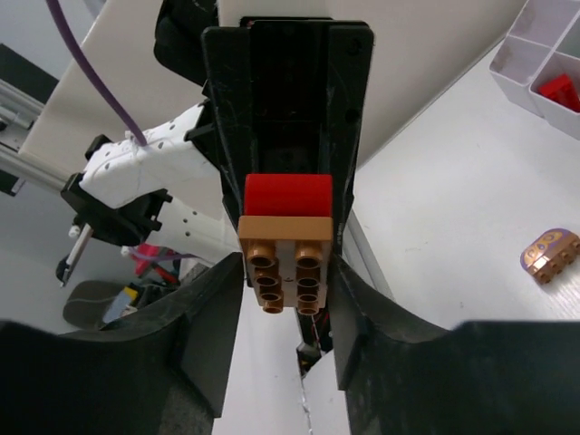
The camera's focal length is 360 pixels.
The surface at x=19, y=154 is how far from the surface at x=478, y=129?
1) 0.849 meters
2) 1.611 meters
1
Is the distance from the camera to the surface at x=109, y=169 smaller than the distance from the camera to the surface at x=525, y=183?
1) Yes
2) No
1
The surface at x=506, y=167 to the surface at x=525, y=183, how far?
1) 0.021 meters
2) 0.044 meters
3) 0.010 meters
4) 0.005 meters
2
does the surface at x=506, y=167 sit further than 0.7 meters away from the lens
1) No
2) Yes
1
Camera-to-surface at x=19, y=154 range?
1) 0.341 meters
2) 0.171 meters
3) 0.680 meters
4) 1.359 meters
3
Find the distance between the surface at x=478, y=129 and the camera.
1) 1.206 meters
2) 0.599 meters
2
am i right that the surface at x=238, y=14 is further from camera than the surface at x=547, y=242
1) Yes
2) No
2
